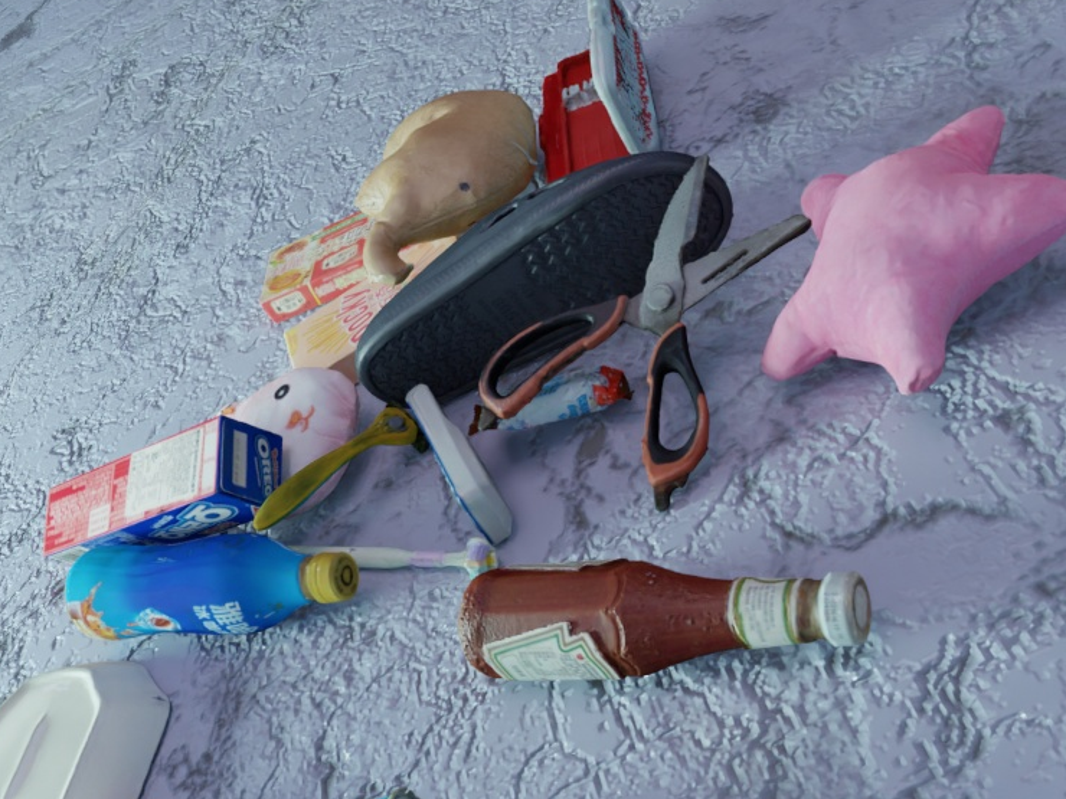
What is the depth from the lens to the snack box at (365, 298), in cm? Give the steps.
Opposite edges: (287, 352), (455, 238)
Physical size parallel to the image plane ≈ 15.3 cm
Size in the image = √((455 − 287)² + (352 − 238)²) = 203 px
Focal length ≈ 1320 px
Distance from the camera = focal length × physical size ÷ size in the image = 1320 × 15.3 ÷ 203 = 99.5 cm
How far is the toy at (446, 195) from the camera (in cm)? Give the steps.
Opposite edges: (362, 251), (536, 124)
Physical size parallel to the image plane ≈ 16.2 cm
Size in the image = √((536 − 362)² + (251 − 124)²) = 215 px
Distance from the camera = focal length × physical size ÷ size in the image = 1320 × 16.2 ÷ 215 = 99.5 cm
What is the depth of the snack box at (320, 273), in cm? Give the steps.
Opposite edges: (259, 297), (365, 243)
Physical size parallel to the image plane ≈ 9.8 cm
Size in the image = √((365 − 259)² + (297 − 243)²) = 119 px
Distance from the camera = focal length × physical size ÷ size in the image = 1320 × 9.8 ÷ 119 = 108.7 cm
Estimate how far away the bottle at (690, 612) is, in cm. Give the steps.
Opposite edges: (458, 619), (872, 619)
Physical size parallel to the image plane ≈ 20.4 cm
Size in the image = 872 − 458 = 414 px
Distance from the camera = focal length × physical size ÷ size in the image = 1320 × 20.4 ÷ 414 = 65.0 cm
